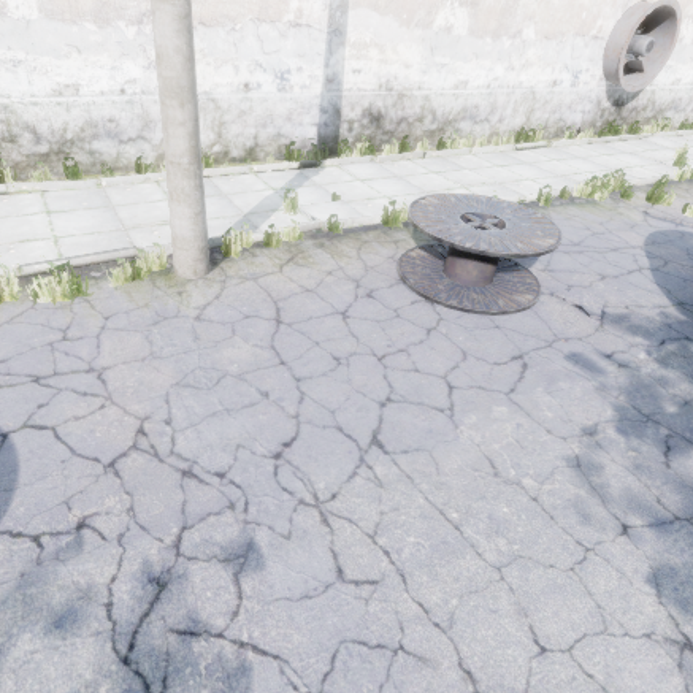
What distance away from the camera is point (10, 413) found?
4.49 metres

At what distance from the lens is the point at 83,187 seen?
352 inches

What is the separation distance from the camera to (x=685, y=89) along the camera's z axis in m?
17.6

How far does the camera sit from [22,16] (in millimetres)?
7846

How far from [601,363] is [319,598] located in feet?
14.8

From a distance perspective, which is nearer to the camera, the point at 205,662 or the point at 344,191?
the point at 205,662

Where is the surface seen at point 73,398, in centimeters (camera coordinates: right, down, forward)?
(-264, 51, 474)

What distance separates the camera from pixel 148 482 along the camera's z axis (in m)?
4.07

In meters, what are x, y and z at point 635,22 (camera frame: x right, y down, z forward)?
(7.55, -8.49, 14.06)

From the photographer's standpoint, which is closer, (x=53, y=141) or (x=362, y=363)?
(x=362, y=363)

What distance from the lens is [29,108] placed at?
8.51 m

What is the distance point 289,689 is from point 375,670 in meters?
0.55

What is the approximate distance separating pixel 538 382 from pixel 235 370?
3347mm

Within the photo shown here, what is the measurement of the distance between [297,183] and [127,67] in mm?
3631

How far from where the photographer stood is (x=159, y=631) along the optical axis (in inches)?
125

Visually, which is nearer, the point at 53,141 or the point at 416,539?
the point at 416,539

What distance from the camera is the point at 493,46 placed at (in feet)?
42.0

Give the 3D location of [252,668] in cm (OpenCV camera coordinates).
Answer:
(-59, 200, 307)

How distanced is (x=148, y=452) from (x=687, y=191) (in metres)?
13.5

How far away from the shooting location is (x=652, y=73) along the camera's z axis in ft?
50.7

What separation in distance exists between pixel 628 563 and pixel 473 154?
11.5 metres

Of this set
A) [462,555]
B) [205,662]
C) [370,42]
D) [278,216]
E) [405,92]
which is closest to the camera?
[205,662]

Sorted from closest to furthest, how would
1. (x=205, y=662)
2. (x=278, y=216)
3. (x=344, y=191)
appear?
(x=205, y=662) < (x=278, y=216) < (x=344, y=191)
